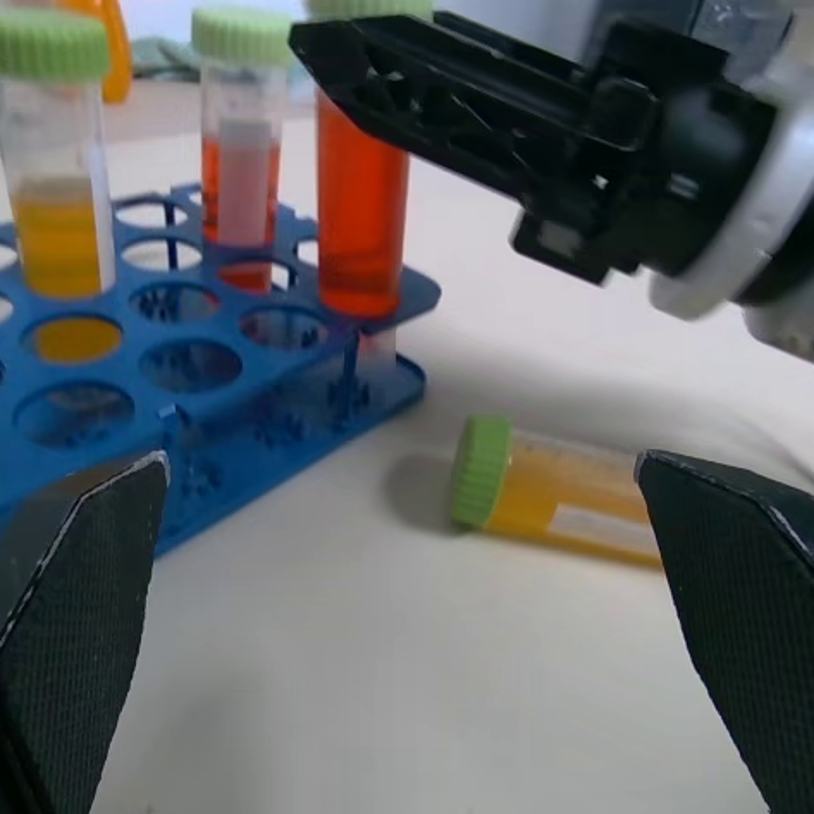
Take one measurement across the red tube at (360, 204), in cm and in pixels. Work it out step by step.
Real size ≈ 2.7 cm
Edges: (317, 204), (405, 204)
Size in pixels = 405 − 317 = 88 px
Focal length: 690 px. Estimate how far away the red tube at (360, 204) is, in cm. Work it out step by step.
Depth = focal length × real size ÷ size in pixels = 690 × 2.7 ÷ 88 = 21.2 cm
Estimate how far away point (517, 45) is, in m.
0.17
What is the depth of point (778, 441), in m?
0.26
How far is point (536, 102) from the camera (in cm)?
15.6
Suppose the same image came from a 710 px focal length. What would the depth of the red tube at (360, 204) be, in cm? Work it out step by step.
Depth = focal length × real size ÷ size in pixels = 710 × 2.7 ÷ 88 = 21.8 cm
